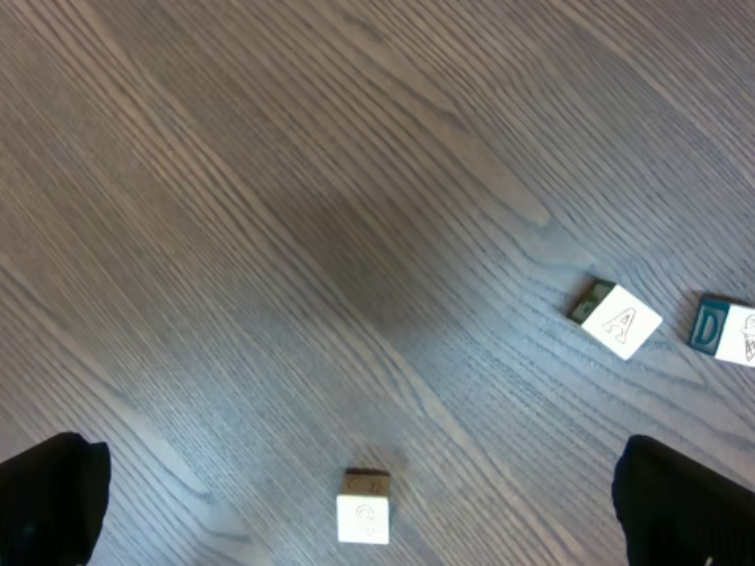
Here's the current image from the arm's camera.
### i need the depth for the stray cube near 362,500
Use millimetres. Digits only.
301

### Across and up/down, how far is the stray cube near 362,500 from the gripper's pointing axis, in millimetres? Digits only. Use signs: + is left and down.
-13, 176

